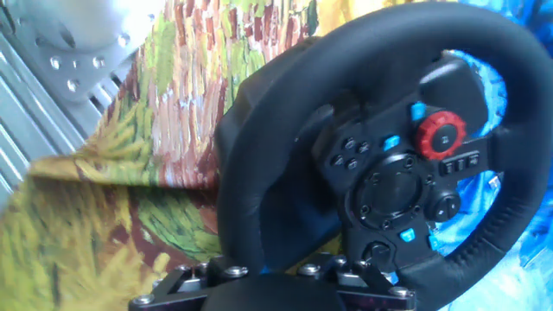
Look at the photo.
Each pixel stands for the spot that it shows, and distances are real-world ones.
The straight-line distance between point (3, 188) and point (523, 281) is 75.4 centimeters.
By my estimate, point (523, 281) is 42.9 centimeters from the camera.
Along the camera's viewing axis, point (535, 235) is 43.2 centimeters out.
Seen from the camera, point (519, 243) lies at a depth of 43.6 centimeters.
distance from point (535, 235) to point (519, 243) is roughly 1.8 centimeters
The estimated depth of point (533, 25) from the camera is 46.8 centimeters.
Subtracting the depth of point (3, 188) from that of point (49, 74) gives -9.0 centimeters.
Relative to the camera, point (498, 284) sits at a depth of 43.4 centimeters.
